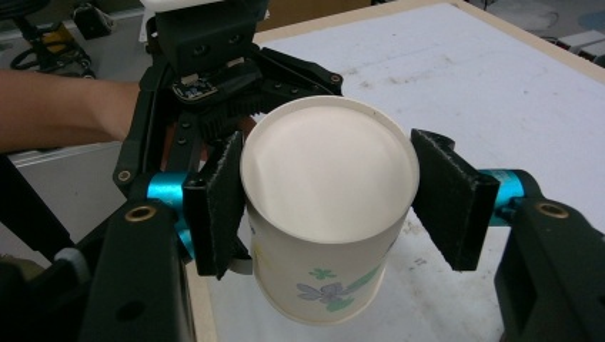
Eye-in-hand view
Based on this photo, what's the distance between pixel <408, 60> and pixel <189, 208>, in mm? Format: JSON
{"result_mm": 449}
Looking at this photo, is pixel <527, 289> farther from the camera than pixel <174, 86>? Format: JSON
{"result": false}
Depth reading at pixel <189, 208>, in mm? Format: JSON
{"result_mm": 73}
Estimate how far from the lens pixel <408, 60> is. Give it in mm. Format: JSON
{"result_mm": 447}
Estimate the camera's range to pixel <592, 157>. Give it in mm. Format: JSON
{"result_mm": 307}
